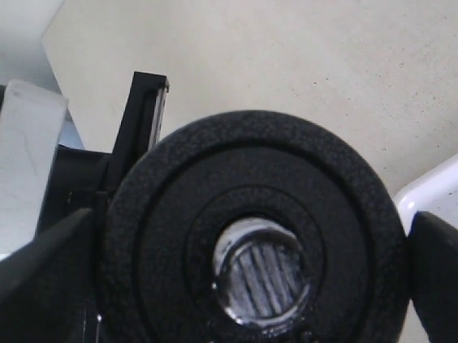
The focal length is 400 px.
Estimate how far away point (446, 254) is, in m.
0.096
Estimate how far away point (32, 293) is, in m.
0.084
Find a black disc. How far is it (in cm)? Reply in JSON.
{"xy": [255, 166], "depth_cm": 10.6}
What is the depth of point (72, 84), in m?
0.698
